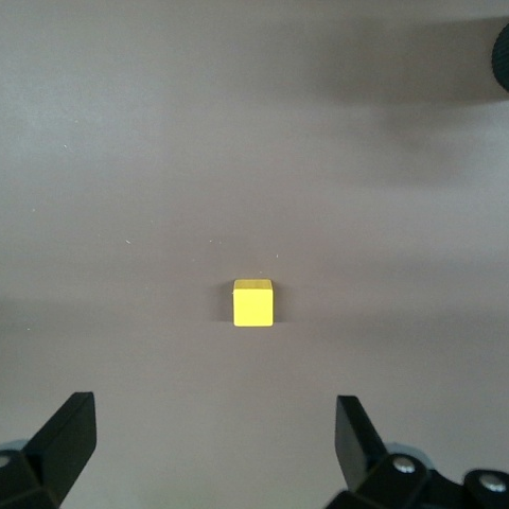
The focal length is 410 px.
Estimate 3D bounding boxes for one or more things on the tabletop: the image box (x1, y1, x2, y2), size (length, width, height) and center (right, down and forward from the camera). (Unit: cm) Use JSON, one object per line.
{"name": "yellow cube", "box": [233, 279, 274, 327], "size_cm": [5.0, 4.7, 5.3], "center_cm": [-0.2, 6.0, 53.7]}

